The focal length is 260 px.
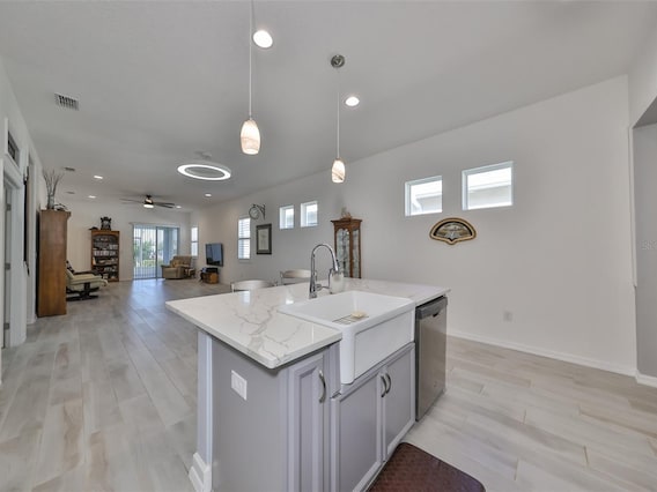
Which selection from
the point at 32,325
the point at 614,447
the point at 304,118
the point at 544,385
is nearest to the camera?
the point at 614,447

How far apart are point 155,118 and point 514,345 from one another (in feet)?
16.5

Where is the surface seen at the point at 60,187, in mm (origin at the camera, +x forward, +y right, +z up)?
(6328, -6936, 1511)

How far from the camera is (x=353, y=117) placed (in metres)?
3.16

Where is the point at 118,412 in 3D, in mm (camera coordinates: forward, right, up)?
(1854, -1572, -1246)

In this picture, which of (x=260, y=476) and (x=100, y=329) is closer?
(x=260, y=476)

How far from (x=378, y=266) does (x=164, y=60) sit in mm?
3681

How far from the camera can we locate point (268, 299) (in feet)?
5.78

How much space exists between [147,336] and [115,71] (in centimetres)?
307

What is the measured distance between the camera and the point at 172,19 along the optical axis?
1.72 meters

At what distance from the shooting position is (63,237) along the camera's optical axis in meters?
4.30

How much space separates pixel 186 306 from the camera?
4.91ft

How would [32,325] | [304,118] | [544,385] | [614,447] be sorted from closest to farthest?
[614,447], [544,385], [304,118], [32,325]

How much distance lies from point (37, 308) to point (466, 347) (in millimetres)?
6813

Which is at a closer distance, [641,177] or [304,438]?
[304,438]

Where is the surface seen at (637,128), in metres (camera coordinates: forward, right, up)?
(2.48, 2.72, 1.04)

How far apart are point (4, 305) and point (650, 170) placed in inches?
269

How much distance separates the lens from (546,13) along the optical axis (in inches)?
73.1

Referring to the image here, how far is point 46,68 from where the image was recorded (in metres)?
2.15

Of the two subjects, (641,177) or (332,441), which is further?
(641,177)

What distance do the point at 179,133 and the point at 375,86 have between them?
2639mm

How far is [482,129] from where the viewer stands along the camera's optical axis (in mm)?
3374

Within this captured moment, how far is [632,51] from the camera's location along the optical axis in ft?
7.43
